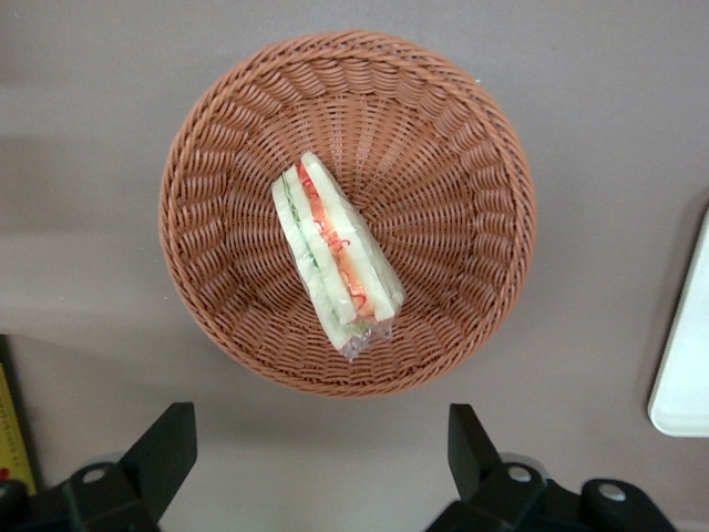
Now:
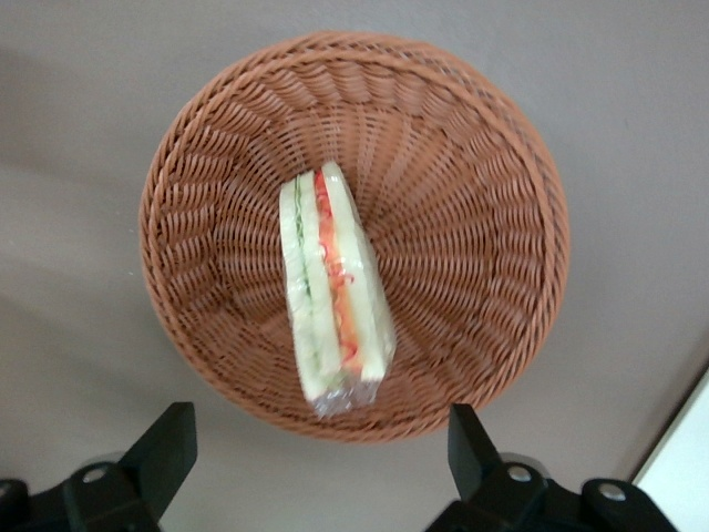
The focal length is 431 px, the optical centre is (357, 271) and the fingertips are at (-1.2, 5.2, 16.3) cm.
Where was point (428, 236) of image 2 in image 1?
[408, 194]
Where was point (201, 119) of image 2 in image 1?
[190, 145]
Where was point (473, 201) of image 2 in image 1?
[438, 152]
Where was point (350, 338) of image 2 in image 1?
[358, 289]
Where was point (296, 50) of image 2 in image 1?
[252, 66]
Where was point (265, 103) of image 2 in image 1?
[239, 118]
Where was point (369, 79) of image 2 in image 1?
[319, 73]
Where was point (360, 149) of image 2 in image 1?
[329, 135]
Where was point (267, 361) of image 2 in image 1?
[301, 342]
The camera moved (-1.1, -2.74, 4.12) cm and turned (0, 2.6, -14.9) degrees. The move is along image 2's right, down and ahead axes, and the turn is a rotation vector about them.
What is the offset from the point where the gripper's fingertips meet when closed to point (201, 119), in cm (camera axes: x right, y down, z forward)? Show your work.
Match in image 1: (190, 145)
Lens distortion: small
Without the rotation = (190, 145) rotated by (0, -2.6, 14.9) degrees = (206, 101)
Parallax in y = 101 - 119 = -18 px
Pixels from centre = 101 - 271 = -170 px
Depth = (focal length * move down - pixels from centre * move ahead) / parallax = (431 * (-2.74) - (-170) * 4.12) / (-18) = (-1180.94 - (-700.4)) / (-18) = -480.54 / (-18) = 26.7 cm
Right of the camera ≈ -9.8 cm
Down from the camera ≈ -9.5 cm
From the fingertips = (right, down, depth) - fingertips = (-9.8, -9.5, 26.7) - (-1.2, 5.2, 16.3) = (-8.6, -14.7, 10.4) cm
Would closing now pinch that exact spot? no
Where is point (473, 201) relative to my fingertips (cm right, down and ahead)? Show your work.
Match in image 1: (438, 152)
Lens distortion: small
Without the rotation = (438, 152) rotated by (0, -2.6, 14.9) degrees = (446, 175)
Parallax in x = 446 - 473 = -27 px
Pixels from centre = 446 - 357 = 89 px
Depth = (focal length * move right - pixels from centre * move ahead) / parallax = (431 * (-1.1) - 89 * 4.12) / (-27) = (-474.1 - 366.68) / (-27) = -840.78 / (-27) = 31.1 cm
Right of the camera = (x - centre x) * depth / focal length = (473 - 357) * 31.1 / 431 = 8.4 cm
Down from the camera = (y - centre y) * depth / focal length = (201 - 271) * 31.1 / 431 = -5.1 cm
From the fingertips = (right, down, depth) - fingertips = (8.4, -5.1, 31.1) - (-1.2, 5.2, 16.3) = (9.6, -10.3, 14.8) cm
Would closing now pinch that exact spot? no
